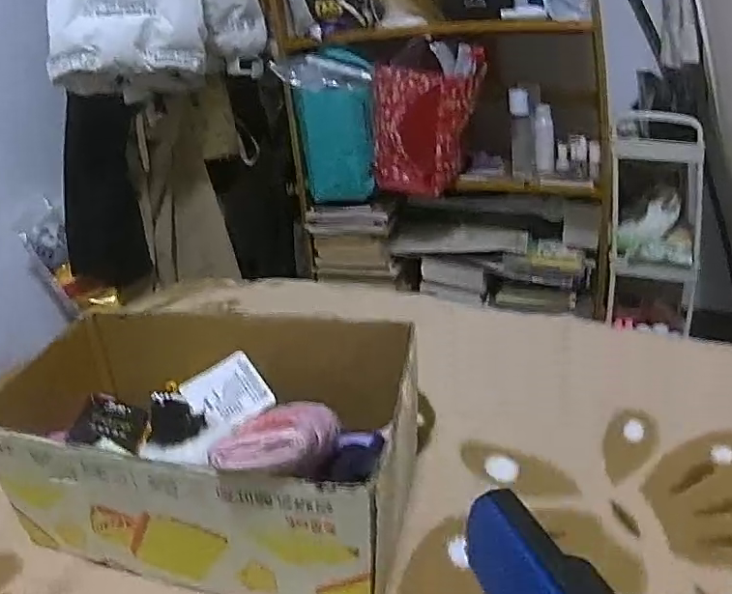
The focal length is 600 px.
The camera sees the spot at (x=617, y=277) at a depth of 116.7 cm.
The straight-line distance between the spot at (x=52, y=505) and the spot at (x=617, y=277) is 113.0 cm.
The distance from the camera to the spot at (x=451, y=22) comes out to 112.4 cm.
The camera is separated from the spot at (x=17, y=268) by 128.4 cm.
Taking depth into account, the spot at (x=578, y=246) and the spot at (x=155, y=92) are 97.6 cm apart.
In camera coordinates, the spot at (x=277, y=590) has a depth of 29.5 cm.
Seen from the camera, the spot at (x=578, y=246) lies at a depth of 125.7 cm.
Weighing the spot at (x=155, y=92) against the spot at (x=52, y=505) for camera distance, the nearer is the spot at (x=52, y=505).
